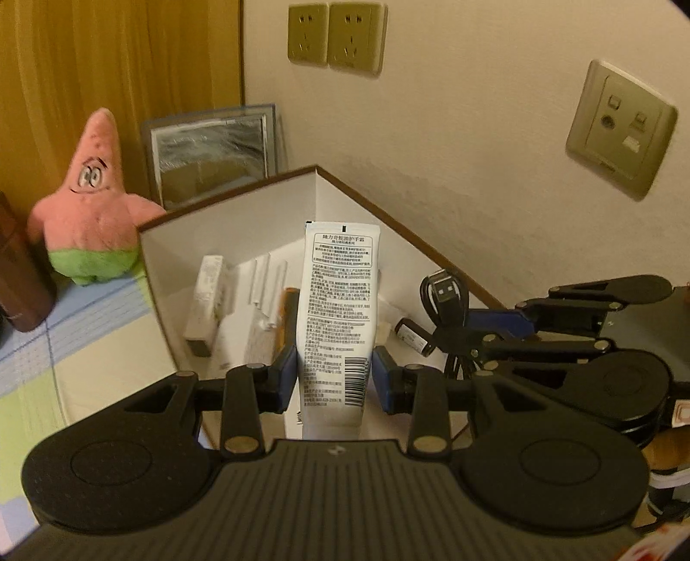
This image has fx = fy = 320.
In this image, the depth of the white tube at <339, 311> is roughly 16 cm.
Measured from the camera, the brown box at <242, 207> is 39 cm away.
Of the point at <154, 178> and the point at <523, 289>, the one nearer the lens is the point at <523, 289>.
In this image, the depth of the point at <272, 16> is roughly 37 cm.
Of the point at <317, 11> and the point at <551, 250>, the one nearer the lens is the point at <551, 250>.
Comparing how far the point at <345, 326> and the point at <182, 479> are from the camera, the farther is the point at <345, 326>.
